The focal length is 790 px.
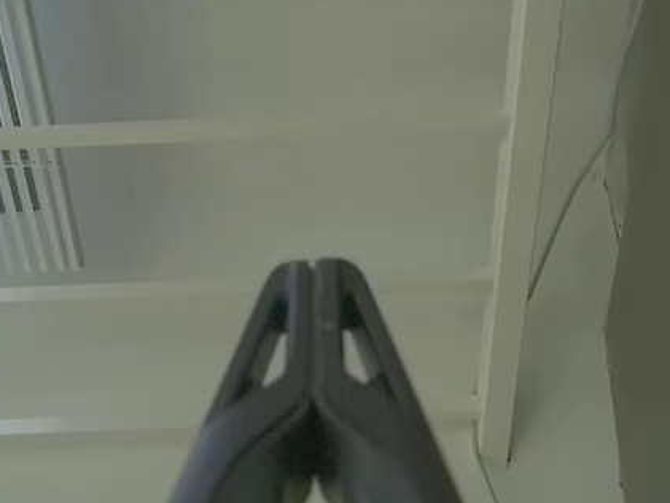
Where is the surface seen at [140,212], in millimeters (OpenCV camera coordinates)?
(-270, -53, 1068)

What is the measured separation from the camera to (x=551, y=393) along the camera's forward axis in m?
1.043

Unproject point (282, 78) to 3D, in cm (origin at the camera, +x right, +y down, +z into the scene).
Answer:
(-6.9, -22.5, 100.7)

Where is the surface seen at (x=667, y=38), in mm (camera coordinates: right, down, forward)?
(350, -224, 831)

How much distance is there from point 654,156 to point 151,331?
65.6 cm

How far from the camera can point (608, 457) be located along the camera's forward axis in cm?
103.1

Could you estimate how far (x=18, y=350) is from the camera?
3.353 ft

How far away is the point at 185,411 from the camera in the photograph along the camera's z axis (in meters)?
1.012

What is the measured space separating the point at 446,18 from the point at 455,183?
0.740 ft

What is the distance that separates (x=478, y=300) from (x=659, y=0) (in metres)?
0.432

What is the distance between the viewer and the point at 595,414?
104.3 centimetres

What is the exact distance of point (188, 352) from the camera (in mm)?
1033

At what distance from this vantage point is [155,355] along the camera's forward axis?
3.380 feet

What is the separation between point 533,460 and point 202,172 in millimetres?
573

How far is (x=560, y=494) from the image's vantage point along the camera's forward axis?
3.326 ft

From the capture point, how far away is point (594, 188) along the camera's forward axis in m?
1.060

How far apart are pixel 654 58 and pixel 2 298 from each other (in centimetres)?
77.8

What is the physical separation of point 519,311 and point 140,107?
54.3 cm
